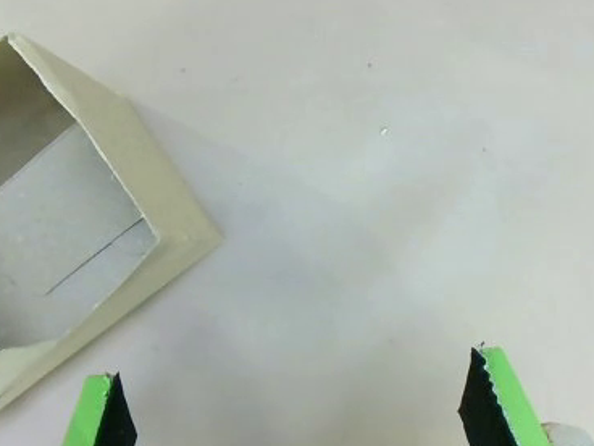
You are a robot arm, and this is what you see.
Q: Give me the depth of the spot at column 149, row 215. Reply in plain English.
A: Around 169 mm.
Q: Measure how far the spot at column 16, row 209 and the spot at column 209, row 60 are from each other. Reply in plain English.
A: Approximately 113 mm.
Q: Taking 100 mm as the threshold, is the spot at column 535, row 165 beyond it from the camera?
A: yes
Q: Estimate the true distance between the spot at column 326, row 404 and the spot at column 535, row 165. Reply in plain English.
A: I get 132 mm.
Q: distance from camera to the spot at column 209, row 60? Reply in plain English.
A: I'd say 248 mm.
Q: Distance between the spot at column 149, row 215 and the spot at column 531, row 290 please
Reply in plain English.
A: ~157 mm
Q: What's the distance from my viewpoint to the spot at column 359, row 84? Reply in plain English.
A: Looks like 241 mm.
Q: Need depth of the spot at column 531, row 290 from the camera. Reply in plain English.
A: Its depth is about 229 mm.
